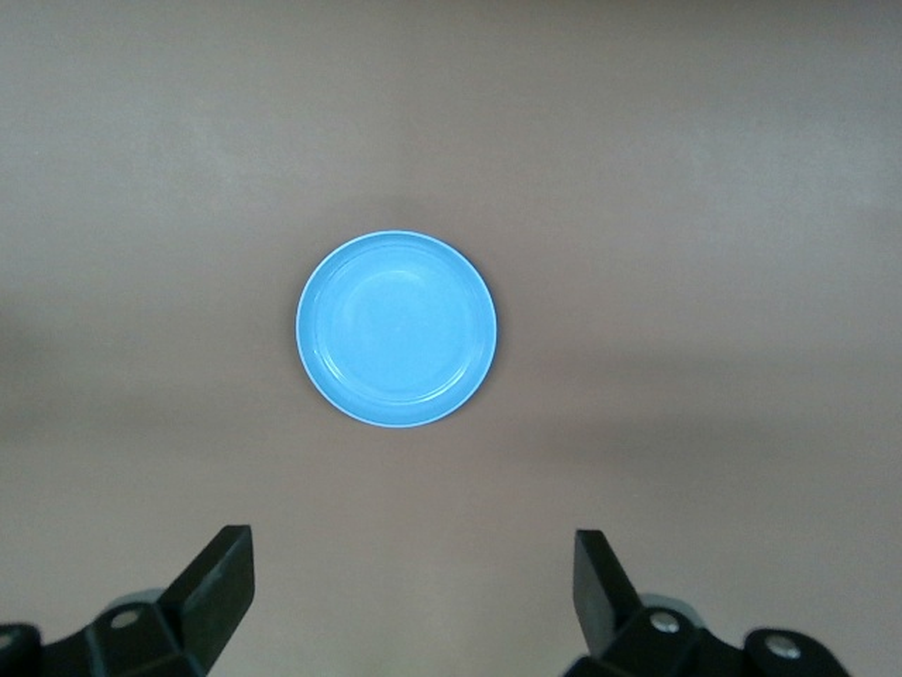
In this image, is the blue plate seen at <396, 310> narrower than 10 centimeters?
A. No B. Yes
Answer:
A
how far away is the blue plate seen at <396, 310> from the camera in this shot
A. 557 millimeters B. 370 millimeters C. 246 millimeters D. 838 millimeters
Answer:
A
